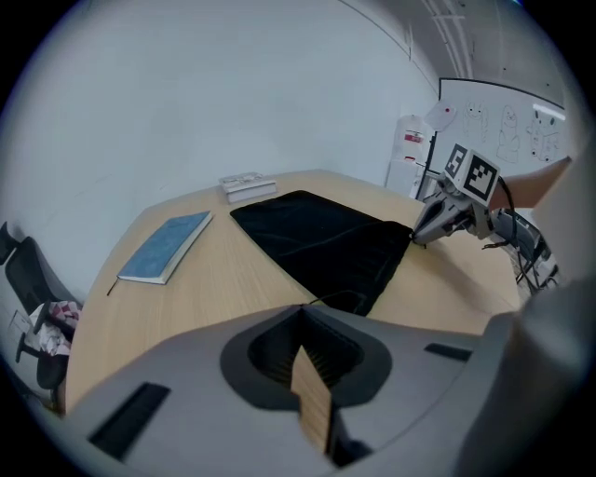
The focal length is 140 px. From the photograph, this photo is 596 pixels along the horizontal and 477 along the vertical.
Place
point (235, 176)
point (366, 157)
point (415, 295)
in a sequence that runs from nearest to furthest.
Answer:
point (415, 295)
point (235, 176)
point (366, 157)

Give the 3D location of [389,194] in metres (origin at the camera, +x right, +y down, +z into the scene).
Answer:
(0.350, -0.162, 0.469)

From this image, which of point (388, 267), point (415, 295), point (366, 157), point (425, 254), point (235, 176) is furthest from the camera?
point (366, 157)

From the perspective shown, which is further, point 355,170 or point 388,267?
point 355,170

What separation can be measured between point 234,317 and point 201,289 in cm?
6.5

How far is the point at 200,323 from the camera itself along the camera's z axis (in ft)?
0.396

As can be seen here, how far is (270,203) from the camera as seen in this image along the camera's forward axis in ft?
1.181

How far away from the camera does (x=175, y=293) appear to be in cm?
14.7

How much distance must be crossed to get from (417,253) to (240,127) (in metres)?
0.787

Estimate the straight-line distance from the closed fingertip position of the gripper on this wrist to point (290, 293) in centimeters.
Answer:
5.3

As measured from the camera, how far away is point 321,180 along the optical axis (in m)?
0.598

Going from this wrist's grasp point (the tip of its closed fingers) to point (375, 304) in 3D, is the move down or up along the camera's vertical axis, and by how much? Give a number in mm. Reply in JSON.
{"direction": "down", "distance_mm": 26}

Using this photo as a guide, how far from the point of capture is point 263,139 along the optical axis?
0.602 meters

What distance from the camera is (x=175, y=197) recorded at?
20.36 inches

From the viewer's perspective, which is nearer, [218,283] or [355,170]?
[218,283]

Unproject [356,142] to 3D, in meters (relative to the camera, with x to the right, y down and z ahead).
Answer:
(0.429, -0.701, 0.879)

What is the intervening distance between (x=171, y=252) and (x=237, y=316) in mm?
176

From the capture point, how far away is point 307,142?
0.720m

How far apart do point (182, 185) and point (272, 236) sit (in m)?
0.603

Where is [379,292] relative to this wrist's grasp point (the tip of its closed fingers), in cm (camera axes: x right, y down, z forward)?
(9.3, 1.6, 4.4)

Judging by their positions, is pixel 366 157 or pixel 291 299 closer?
pixel 291 299

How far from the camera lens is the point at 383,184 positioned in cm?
133.3

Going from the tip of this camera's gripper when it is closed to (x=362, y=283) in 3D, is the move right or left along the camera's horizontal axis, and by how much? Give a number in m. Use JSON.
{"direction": "right", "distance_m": 0.073}

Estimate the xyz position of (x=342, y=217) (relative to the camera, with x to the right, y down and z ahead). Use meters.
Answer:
(0.097, -0.042, 0.300)

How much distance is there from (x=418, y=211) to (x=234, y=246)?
0.512m

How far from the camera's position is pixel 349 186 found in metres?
0.521

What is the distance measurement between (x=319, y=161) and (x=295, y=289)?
86.4cm
